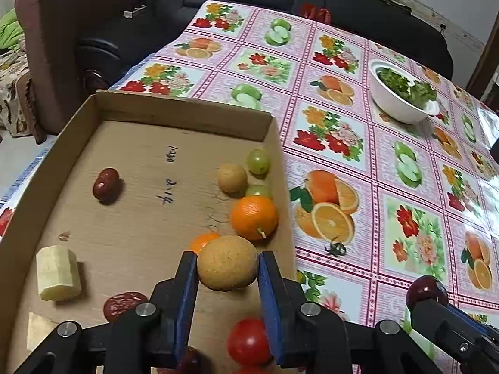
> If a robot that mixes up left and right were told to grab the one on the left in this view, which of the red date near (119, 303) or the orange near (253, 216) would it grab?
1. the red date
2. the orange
2
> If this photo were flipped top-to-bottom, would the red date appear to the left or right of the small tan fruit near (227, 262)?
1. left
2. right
1
